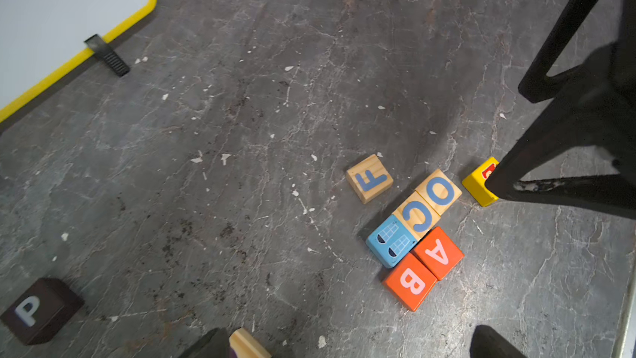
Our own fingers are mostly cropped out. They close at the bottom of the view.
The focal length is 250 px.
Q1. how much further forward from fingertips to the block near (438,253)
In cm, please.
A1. 9.7 cm

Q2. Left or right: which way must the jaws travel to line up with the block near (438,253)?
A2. Right

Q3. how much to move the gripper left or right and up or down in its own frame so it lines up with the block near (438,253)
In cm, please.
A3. 7.0 cm right / 3.4 cm down

